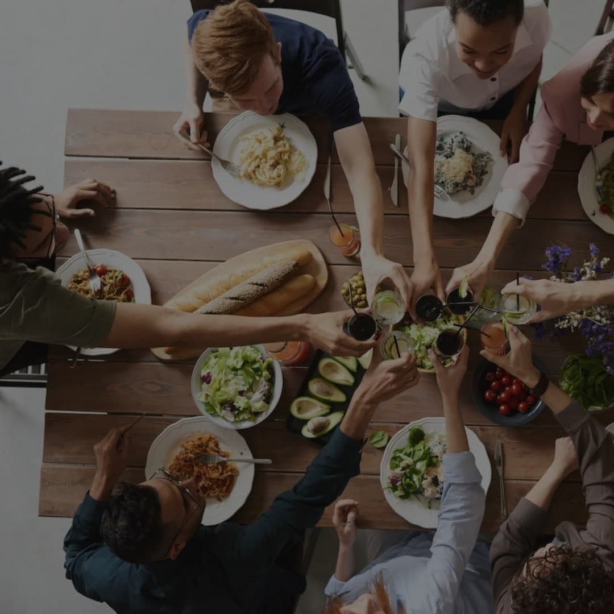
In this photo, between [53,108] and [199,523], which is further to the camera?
[53,108]

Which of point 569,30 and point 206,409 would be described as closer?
point 206,409

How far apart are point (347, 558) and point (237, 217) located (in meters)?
1.37

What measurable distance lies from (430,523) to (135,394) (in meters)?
1.14

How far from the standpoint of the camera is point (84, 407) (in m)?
2.25

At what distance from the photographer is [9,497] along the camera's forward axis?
3.40 meters

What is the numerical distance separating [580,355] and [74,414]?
182 cm

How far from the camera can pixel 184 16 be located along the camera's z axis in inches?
144

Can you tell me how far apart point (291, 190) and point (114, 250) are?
2.33 ft

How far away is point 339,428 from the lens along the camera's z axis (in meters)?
1.90

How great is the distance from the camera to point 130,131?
2367mm

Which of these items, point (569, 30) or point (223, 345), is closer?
point (223, 345)

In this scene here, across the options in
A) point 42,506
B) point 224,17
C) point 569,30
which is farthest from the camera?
point 569,30

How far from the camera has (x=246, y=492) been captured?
6.96 feet

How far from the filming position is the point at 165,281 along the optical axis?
2295 millimetres

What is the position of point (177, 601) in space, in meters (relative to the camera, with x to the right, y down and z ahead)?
(-0.42, 0.96, 1.98)

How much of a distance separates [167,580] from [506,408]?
125cm

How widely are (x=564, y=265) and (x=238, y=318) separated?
115 cm

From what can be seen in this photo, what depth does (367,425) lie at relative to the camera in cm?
193

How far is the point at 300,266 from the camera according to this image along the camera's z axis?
2.20 meters

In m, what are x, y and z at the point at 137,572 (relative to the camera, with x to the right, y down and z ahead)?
(-0.56, 0.87, 2.01)

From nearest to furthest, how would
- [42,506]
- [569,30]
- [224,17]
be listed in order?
[224,17] → [42,506] → [569,30]

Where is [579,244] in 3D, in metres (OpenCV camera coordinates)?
(0.99, -0.22, 2.20)
